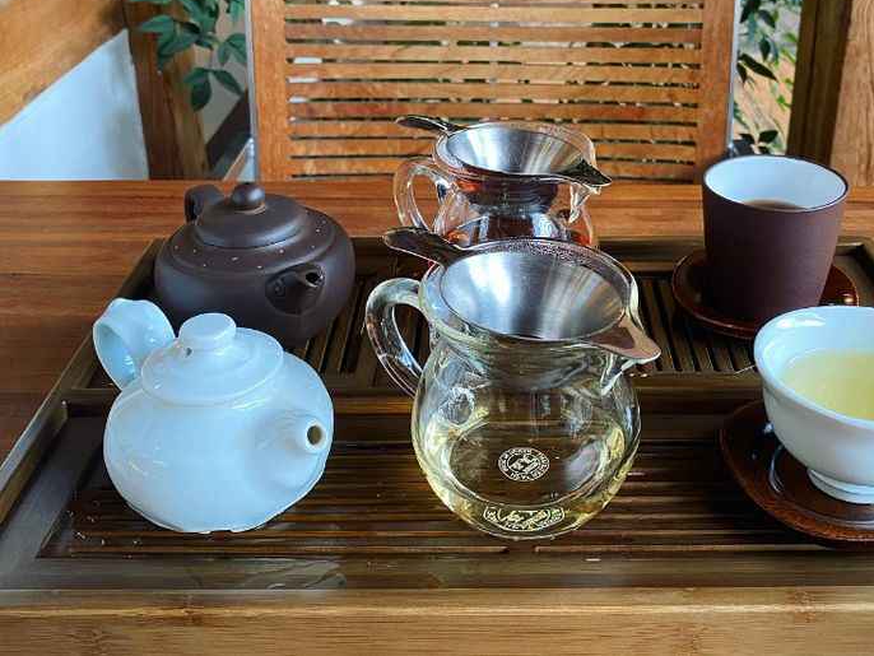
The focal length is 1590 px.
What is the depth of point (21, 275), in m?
0.80
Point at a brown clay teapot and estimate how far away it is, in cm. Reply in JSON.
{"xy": [255, 264], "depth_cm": 66.5}
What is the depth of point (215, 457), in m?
0.57
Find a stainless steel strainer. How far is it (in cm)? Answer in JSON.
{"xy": [537, 292], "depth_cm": 59.9}
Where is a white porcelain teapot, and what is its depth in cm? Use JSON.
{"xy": [209, 419], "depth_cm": 57.1}
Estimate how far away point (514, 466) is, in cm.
58.7
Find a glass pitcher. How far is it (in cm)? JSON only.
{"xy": [519, 377], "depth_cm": 56.9}
